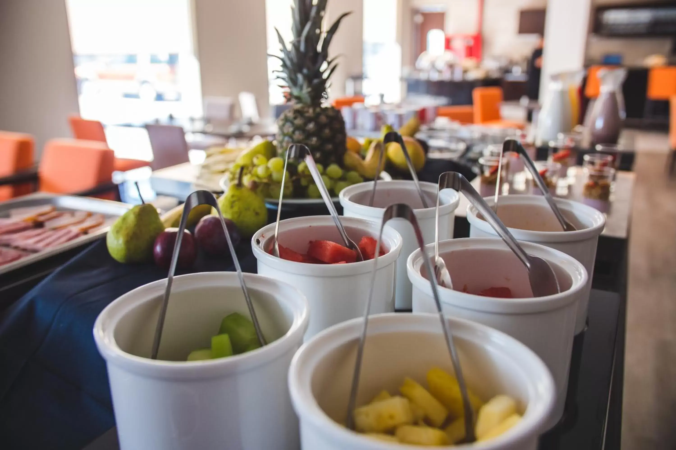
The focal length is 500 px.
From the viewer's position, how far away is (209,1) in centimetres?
482

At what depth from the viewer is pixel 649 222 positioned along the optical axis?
10.7 feet

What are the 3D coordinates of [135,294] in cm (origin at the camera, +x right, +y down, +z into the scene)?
(-17, 6, 43)

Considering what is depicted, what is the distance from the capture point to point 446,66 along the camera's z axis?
816 cm

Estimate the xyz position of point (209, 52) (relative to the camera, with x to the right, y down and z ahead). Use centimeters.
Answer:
(-127, -170, 495)

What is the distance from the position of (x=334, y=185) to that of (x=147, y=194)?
3.02m

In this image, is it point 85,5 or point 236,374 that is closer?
point 236,374

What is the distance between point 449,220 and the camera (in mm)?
660

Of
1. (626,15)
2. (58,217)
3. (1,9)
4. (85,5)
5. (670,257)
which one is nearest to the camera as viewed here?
(58,217)

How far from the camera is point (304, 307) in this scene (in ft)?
1.31

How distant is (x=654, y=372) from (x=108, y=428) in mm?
1735

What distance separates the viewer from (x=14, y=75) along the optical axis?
11.7 ft

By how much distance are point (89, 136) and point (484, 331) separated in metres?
3.43

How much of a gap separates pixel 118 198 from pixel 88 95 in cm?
298

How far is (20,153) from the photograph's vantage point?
252cm

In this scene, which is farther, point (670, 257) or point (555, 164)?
point (670, 257)

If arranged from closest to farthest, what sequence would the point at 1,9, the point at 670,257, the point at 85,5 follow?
the point at 670,257 < the point at 1,9 < the point at 85,5

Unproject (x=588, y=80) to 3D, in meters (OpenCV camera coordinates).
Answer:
(3.25, -1.88, 6.53)

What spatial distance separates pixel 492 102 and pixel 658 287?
2402 millimetres

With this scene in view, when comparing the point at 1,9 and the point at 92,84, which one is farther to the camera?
the point at 92,84

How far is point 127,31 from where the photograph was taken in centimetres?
479

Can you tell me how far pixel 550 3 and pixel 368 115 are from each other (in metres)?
2.74

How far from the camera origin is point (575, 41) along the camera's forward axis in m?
4.22
